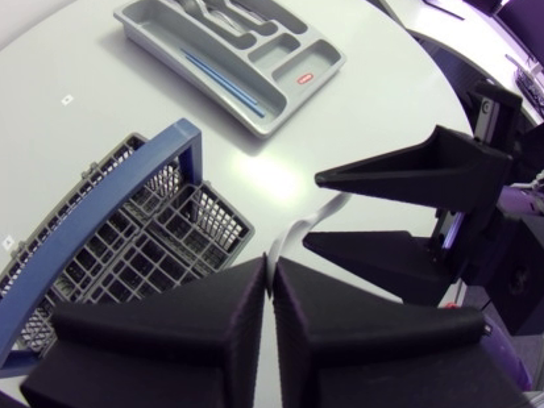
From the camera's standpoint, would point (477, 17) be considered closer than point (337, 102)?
No

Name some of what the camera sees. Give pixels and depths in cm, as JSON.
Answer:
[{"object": "drawer organizer", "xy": [281, 102], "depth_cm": 43.9}]

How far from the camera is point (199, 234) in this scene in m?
0.240

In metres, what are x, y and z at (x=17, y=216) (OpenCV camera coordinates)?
(-0.336, 0.024, 0.290)

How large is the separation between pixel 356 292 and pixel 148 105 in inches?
16.89

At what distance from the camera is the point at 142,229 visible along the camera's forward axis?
0.740 ft

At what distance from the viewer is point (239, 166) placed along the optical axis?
409 millimetres

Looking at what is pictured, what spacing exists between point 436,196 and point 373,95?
0.498 metres

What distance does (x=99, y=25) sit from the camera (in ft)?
1.412

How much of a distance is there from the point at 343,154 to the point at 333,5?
0.492 m

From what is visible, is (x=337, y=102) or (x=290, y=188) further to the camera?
(x=337, y=102)

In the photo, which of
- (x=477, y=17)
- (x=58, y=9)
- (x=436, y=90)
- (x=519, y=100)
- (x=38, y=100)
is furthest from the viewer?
(x=477, y=17)

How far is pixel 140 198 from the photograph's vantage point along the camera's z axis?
0.235 meters

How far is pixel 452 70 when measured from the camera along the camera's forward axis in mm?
1346

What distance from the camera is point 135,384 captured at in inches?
1.43

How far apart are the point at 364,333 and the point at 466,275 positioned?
0.476 ft

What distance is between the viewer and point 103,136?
0.364 metres

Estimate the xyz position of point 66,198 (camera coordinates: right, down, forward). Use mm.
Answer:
(-177, -2, 214)
